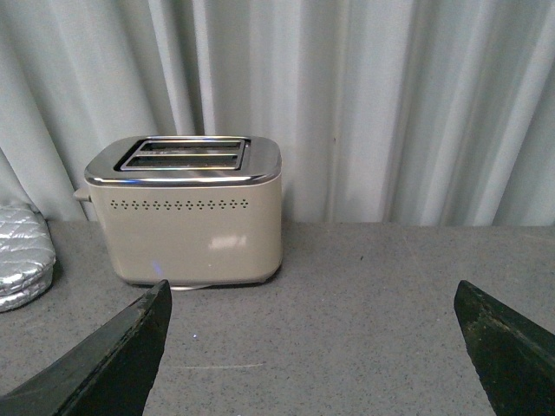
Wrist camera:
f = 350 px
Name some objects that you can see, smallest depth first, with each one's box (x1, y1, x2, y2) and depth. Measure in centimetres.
- beige toaster: [75, 136, 282, 289], 42.2 cm
- silver quilted bag: [0, 205, 56, 312], 51.0 cm
- white curtain: [0, 0, 555, 225], 59.1 cm

